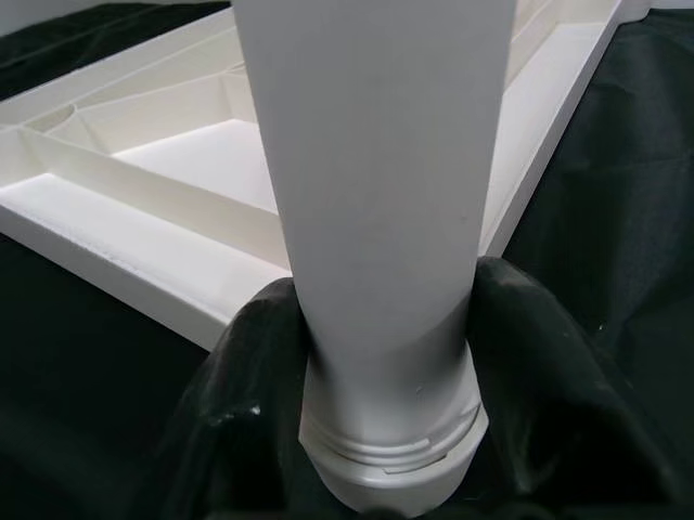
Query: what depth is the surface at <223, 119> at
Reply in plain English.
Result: The distance from the camera to the surface at <223, 119> is 30 centimeters.
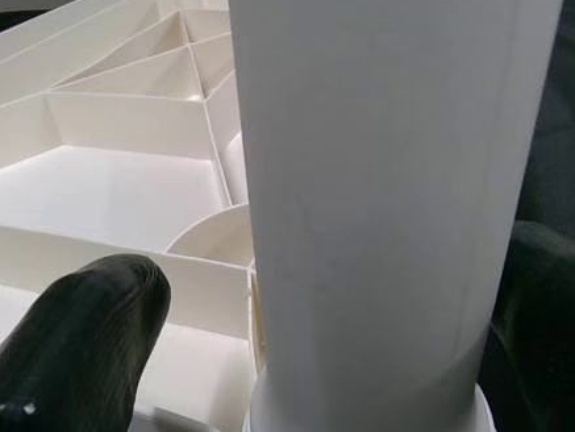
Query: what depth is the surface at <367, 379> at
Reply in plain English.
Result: The distance from the camera to the surface at <367, 379> is 7 centimeters.
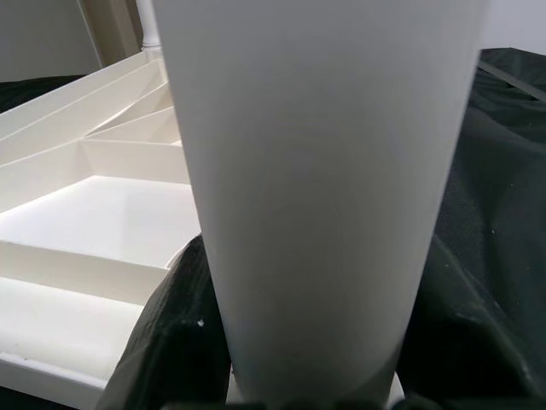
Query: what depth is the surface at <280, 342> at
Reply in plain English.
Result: The distance from the camera to the surface at <280, 342> is 6 centimeters.
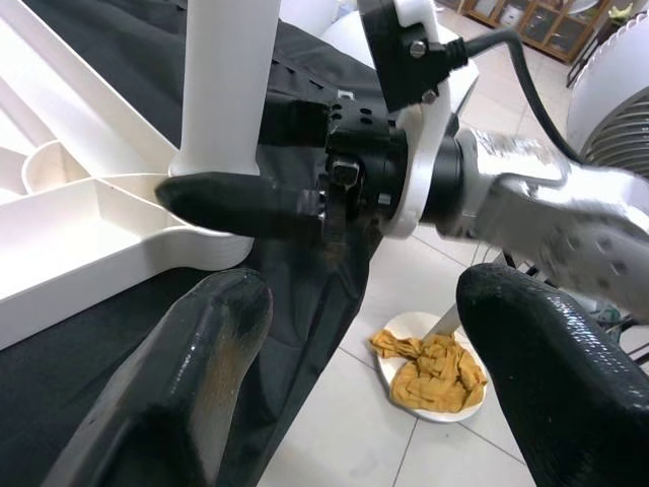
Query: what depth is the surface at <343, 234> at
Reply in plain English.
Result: The distance from the camera to the surface at <343, 234> is 19 centimeters.
